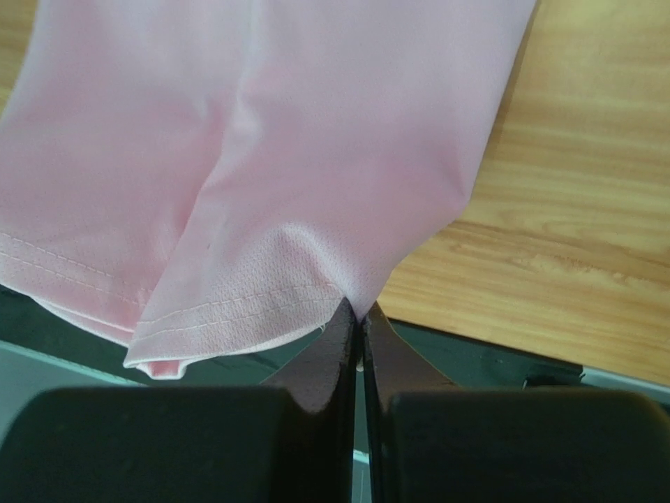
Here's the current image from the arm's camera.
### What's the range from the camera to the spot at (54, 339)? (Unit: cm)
Looks like 37.0 cm.

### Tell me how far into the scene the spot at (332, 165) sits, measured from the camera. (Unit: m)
The spot at (332, 165) sits about 0.213 m away.

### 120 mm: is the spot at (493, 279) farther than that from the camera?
Yes.

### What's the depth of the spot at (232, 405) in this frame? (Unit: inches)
1.3 in.

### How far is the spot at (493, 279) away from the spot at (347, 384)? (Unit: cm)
~16.5 cm

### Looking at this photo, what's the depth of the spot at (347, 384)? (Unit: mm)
Estimated at 83 mm.

